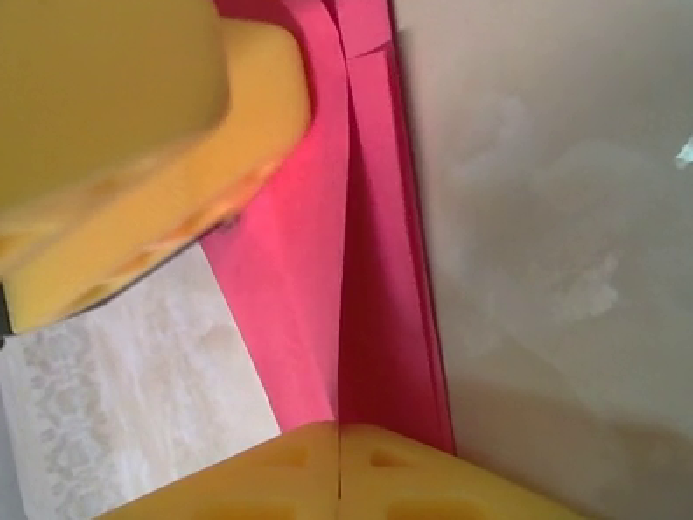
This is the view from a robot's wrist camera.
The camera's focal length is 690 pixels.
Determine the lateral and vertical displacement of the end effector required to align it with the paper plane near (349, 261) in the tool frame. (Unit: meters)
right by 0.001 metres and up by 0.025 metres
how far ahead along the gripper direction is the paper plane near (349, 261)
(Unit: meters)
0.010 metres
